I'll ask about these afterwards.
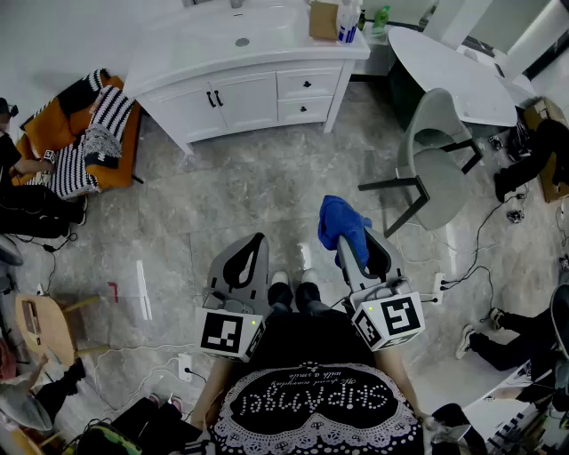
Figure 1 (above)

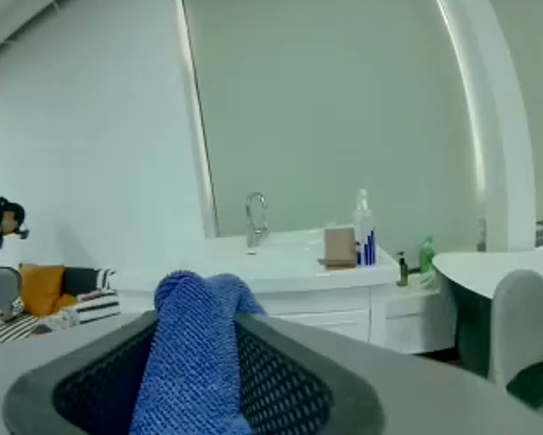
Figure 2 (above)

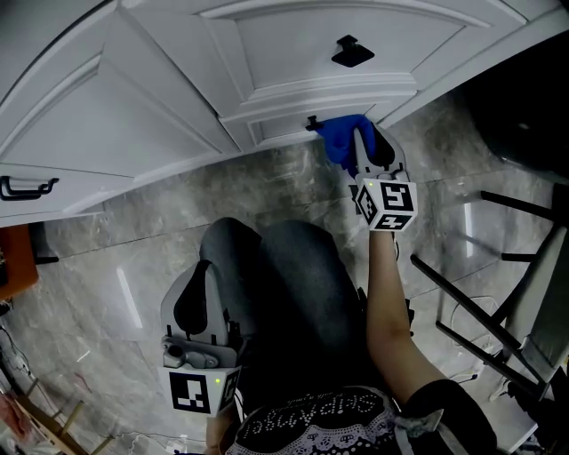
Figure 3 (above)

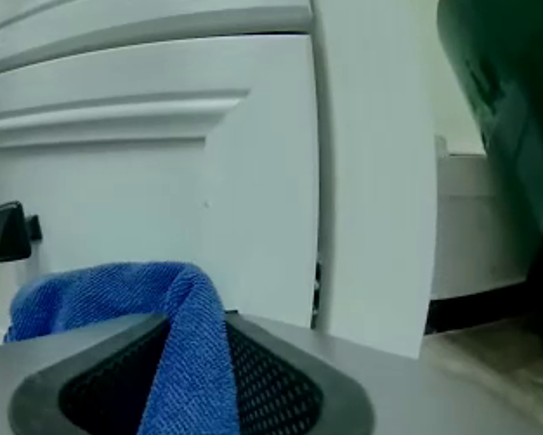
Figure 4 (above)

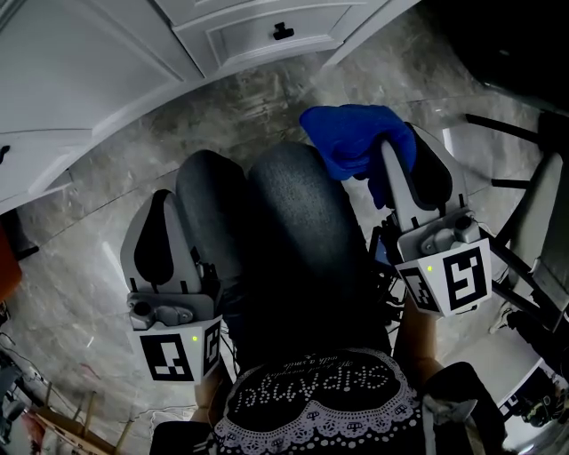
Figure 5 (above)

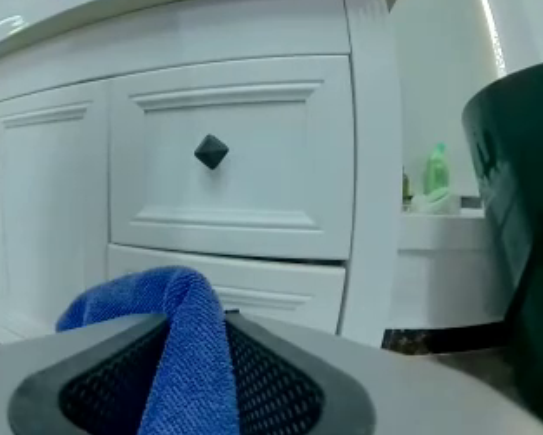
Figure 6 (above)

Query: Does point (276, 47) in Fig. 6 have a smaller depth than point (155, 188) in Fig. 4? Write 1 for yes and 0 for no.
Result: 0
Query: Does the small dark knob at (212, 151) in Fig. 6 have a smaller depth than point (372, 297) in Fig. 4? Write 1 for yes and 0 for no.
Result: 0
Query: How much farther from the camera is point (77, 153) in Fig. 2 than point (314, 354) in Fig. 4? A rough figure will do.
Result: 1.3 meters
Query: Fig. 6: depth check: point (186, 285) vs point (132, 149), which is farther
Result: Point (132, 149)
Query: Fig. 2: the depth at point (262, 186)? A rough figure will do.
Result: 1.5 meters
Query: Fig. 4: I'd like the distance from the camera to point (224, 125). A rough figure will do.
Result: 0.1 meters
